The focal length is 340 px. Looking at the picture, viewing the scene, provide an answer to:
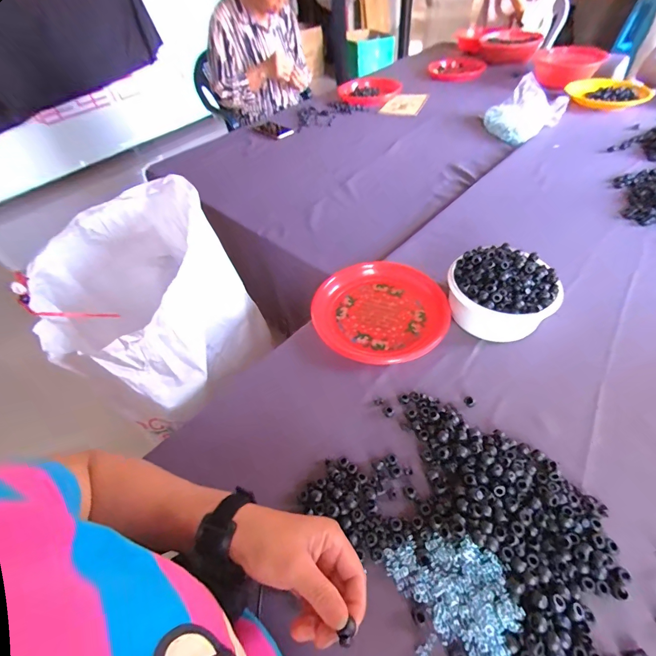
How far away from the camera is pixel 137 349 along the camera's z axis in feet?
1.525

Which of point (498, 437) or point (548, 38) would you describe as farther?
point (548, 38)

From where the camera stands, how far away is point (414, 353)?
1.729ft

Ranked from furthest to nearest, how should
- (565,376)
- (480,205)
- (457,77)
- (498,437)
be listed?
(457,77) → (480,205) → (565,376) → (498,437)

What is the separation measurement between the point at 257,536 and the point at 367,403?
0.243m

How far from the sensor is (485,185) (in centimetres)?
84.4

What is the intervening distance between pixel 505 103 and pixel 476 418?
1.204m

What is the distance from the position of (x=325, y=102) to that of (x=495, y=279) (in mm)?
1292

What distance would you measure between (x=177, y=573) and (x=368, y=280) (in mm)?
521

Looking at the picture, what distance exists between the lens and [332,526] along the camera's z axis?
312 mm

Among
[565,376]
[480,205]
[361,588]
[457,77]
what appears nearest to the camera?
[361,588]

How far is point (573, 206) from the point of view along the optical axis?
0.782 meters

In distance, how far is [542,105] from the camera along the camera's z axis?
1.063 metres

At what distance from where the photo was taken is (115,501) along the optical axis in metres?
0.337

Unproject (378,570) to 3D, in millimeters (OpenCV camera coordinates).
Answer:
(55, 260, 364)

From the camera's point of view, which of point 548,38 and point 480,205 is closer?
point 480,205

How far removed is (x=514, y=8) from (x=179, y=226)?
2.110 meters

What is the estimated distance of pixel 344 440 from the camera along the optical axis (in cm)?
47.3

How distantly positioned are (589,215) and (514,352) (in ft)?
1.546

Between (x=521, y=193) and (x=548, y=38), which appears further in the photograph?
(x=548, y=38)

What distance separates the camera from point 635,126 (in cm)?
101.9

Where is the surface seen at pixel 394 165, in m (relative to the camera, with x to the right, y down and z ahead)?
(0.194, -0.469, 0.978)

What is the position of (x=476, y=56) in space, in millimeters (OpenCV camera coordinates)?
(704, -1285, 1594)
